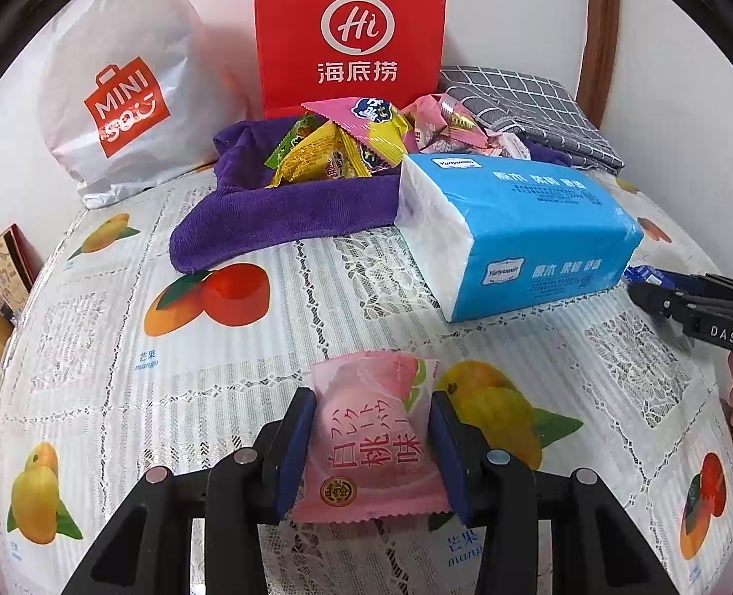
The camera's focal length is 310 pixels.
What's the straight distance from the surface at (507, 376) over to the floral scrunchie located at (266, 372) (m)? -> I can't spot any floral scrunchie.
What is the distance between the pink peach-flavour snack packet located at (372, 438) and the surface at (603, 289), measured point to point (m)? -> approx 0.198 m
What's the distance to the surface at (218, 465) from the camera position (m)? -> Close to 0.064 m.
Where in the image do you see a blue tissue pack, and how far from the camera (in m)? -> (522, 228), 0.122 m
